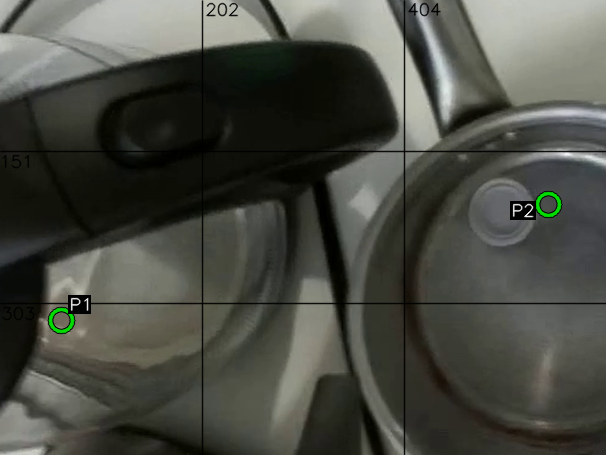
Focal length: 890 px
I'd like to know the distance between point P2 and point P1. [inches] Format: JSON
{"answer_in": 8.3}
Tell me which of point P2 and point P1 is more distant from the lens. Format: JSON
{"answer": "point P2"}
